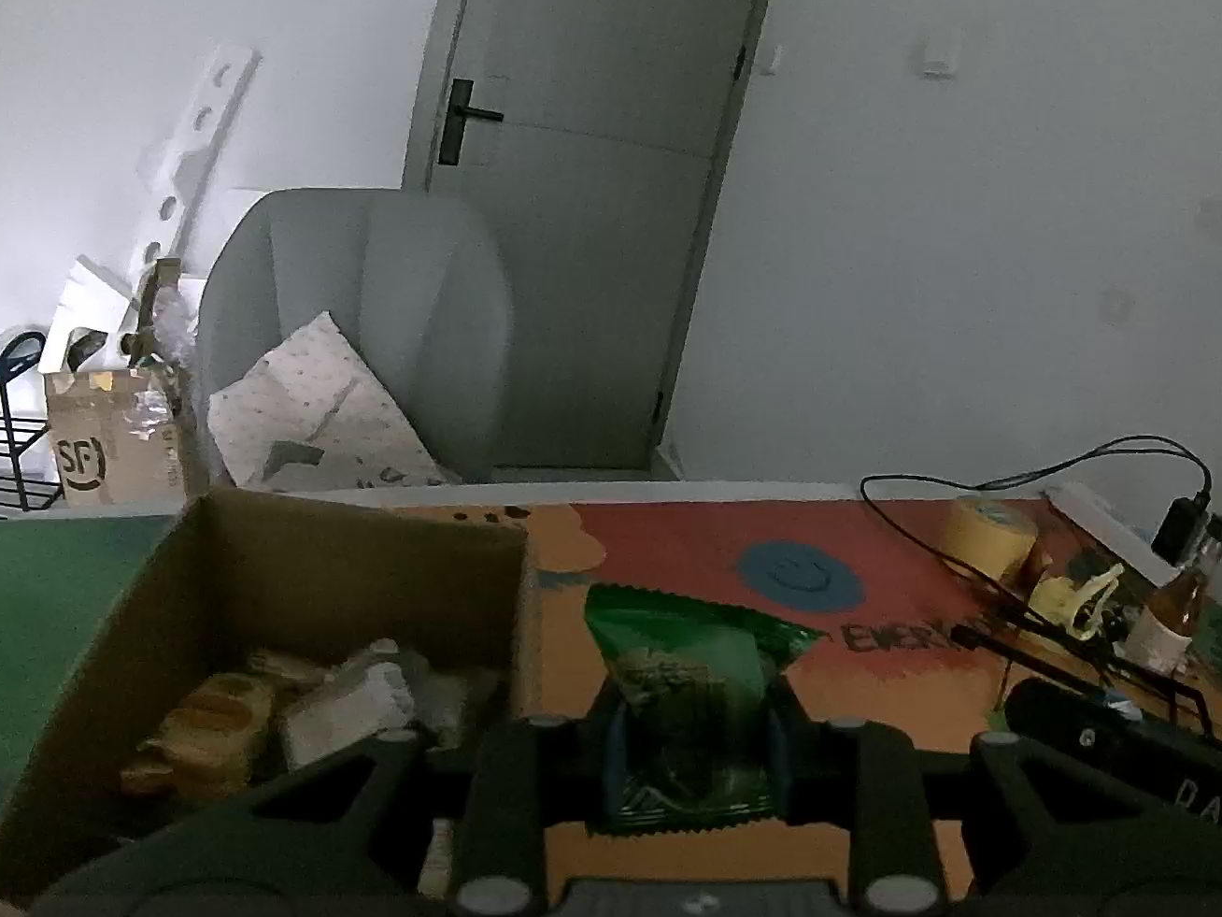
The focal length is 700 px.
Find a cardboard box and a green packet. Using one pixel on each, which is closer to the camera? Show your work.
Cardboard box: pixel (251, 569), depth ≈ 26.7 cm
Green packet: pixel (693, 666), depth ≈ 13.9 cm
Comparison: 13.9 < 26.7
Closer to the camera: green packet
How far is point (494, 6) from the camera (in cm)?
136.8
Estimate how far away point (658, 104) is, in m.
1.70
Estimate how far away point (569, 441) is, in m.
2.17
